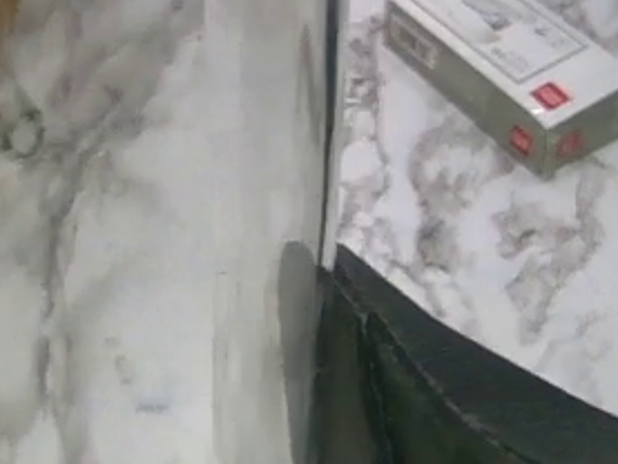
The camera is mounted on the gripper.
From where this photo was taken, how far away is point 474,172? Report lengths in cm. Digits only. 45.9
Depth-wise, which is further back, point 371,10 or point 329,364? point 371,10
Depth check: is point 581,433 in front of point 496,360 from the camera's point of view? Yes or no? yes
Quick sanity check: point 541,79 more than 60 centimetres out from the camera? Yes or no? no
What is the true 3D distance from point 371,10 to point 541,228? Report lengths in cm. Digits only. 15.9
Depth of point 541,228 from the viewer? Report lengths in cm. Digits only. 44.1
